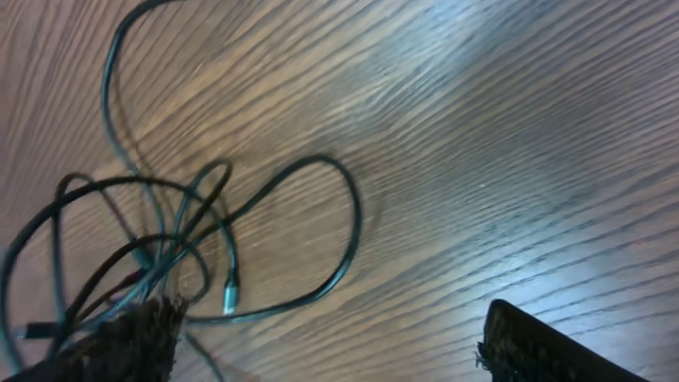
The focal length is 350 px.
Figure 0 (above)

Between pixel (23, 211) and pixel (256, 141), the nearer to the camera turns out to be pixel (256, 141).
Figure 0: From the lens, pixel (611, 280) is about 170 millimetres away.
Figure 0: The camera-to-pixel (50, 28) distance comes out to 252 millimetres.
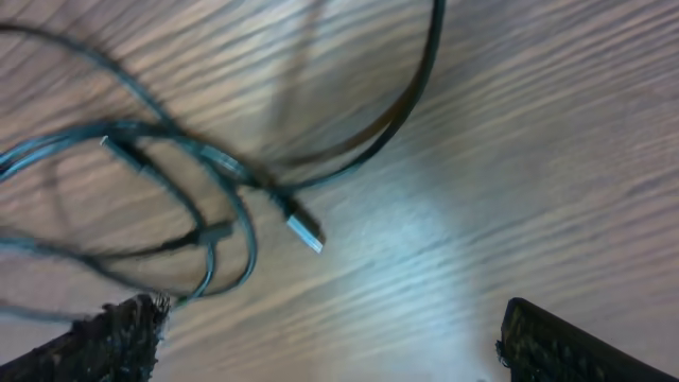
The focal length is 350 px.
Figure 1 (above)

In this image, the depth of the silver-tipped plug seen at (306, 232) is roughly 201 millimetres.
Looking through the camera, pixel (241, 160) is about 188 millimetres away.
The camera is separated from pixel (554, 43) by 149 millimetres.
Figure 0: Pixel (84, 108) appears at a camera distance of 267 millimetres.
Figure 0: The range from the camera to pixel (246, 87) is 209 millimetres.
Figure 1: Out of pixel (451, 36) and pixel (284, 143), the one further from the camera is pixel (284, 143).
